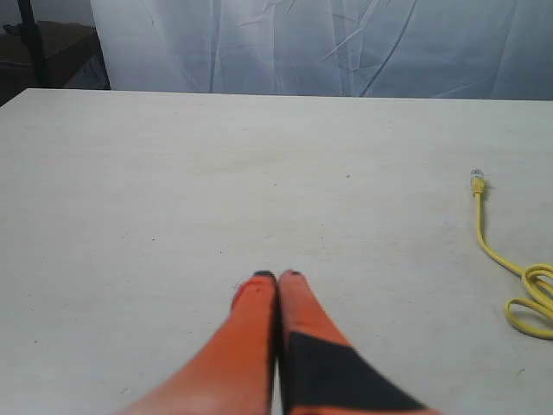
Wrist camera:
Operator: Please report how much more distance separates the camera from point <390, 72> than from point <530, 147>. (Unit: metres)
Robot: about 0.251 m
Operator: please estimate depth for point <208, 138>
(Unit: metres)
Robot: about 0.551 m
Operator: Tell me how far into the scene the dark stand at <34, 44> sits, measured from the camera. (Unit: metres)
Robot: about 0.743 m
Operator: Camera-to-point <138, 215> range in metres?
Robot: about 0.416 m
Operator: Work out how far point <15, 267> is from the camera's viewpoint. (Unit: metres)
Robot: about 0.358 m
